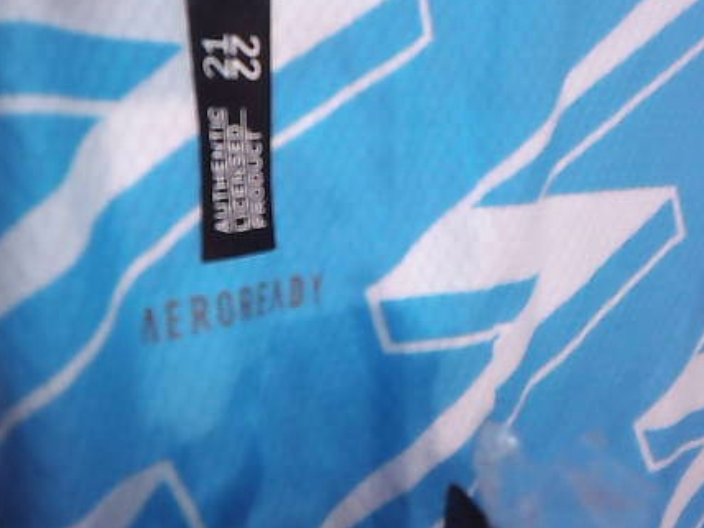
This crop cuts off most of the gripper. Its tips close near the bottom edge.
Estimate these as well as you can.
**How far should I advance the hand so its fingertips are level with the printed word AEROREADY at (234, 310), in mm? A rough figure will do.**
approx. 26 millimeters

**Up or down from the gripper's aim in the wrist cam: how far to the black label at (227, 69), in mm? A rough figure will do.**
47 millimeters up

**In this picture, how far from the camera is the black label at (227, 69), in mm? A rough figure will do.**
approx. 105 millimeters

**which direction should the robot hand go, and how much, to face the printed word AEROREADY at (234, 310) straight on
Measure in mm. A rough figure will do.**
2 millimeters right; 13 millimeters up

